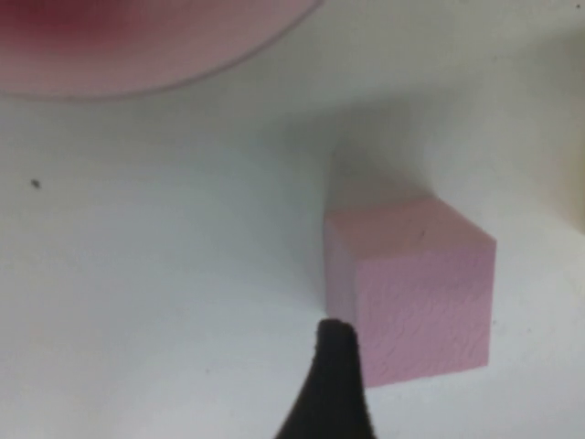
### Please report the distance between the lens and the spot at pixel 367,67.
15 centimetres

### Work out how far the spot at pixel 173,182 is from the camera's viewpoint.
15 centimetres

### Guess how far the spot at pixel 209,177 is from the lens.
15 centimetres

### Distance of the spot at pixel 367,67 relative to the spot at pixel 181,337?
9 centimetres

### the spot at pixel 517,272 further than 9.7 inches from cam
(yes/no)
no

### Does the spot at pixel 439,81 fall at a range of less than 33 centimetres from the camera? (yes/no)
yes

